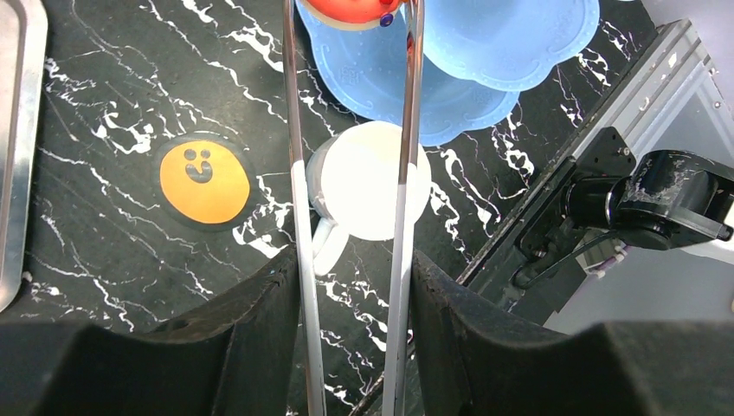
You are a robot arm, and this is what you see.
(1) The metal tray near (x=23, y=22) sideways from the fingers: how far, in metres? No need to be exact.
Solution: Left: 0.24 m
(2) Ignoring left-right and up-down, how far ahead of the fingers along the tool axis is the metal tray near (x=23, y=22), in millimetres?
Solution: 196 mm
